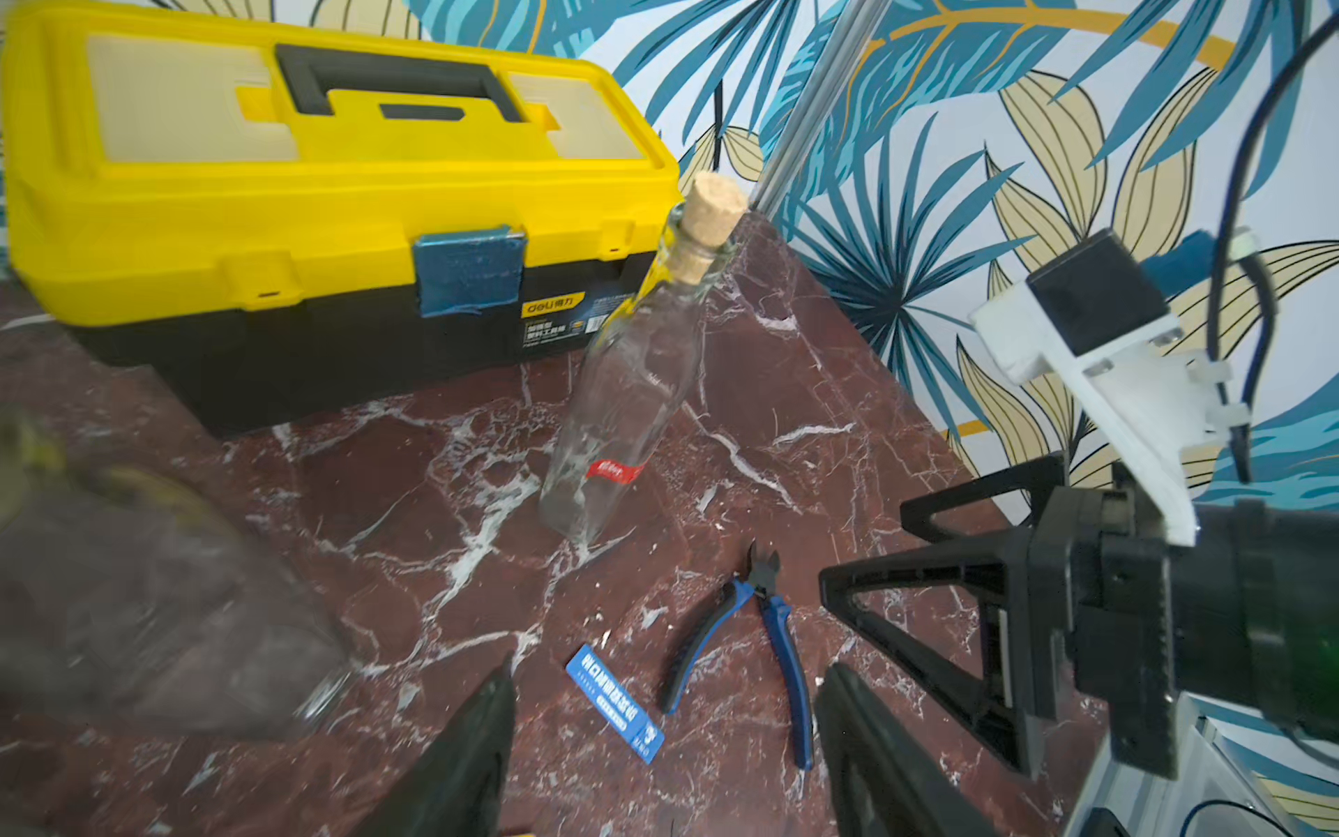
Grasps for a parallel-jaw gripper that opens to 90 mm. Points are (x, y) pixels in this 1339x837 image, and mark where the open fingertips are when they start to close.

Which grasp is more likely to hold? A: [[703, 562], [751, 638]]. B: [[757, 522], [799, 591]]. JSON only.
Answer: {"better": "A", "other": "slips"}

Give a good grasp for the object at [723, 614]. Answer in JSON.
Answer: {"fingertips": [[723, 571], [744, 626]]}

